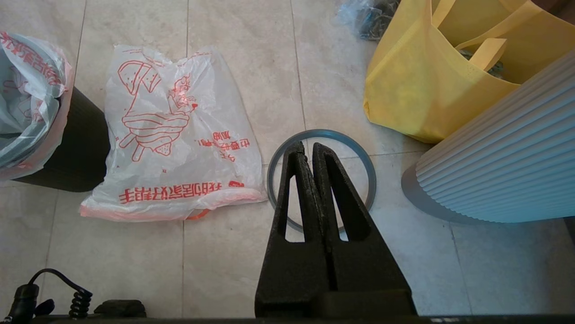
1. Give me the range from the camera to the surface at (134,22). (in centimeters) Digits only.
83.7
2. The surface at (215,107) is how far from the camera? (in centimeters) Digits only.
68.0
3. I want to know how far the surface at (59,215) is from the camera. (in centimeters) Digits only.
66.7
4. which of the surface at (182,171) and the surface at (448,76) does the camera see from farther away
surface at (182,171)
5. Checking: how far is the surface at (522,128) from the surface at (59,215)? (in centimeters) Digits only.
89.4
6. What's the range from the camera to the surface at (522,128)? (in centimeters) Digits only.
34.1
